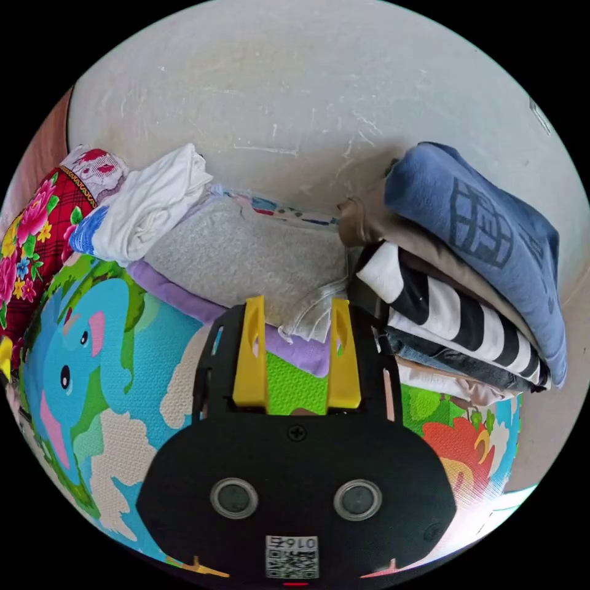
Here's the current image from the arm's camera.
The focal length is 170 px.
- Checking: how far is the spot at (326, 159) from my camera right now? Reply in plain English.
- Maybe 35.7 cm.
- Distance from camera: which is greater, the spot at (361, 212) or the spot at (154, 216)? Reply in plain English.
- The spot at (154, 216), it's more distant.
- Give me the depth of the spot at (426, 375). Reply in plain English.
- Its depth is about 22.4 cm.
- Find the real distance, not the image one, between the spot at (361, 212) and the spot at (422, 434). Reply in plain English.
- It comes to 34.5 cm.
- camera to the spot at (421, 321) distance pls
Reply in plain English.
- Maybe 13.9 cm.
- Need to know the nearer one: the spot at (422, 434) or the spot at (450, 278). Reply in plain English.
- It looks like the spot at (450, 278) is nearer.
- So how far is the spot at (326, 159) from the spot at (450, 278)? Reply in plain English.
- They're about 41.5 cm apart.
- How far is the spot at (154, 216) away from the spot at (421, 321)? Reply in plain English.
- The distance is about 46.9 cm.
